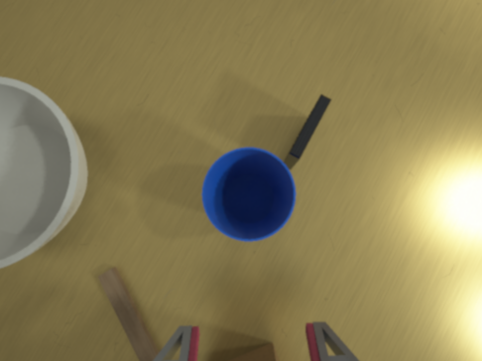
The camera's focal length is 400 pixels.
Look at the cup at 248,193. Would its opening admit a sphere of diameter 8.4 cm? No
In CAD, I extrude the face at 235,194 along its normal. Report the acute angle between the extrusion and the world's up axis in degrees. 0 degrees
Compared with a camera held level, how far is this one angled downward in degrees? 85 degrees
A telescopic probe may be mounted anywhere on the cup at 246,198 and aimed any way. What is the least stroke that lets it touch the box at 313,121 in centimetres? 0.8 cm
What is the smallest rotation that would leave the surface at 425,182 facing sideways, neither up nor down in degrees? 90 degrees
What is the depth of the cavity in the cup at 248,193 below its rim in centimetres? 6.2 cm
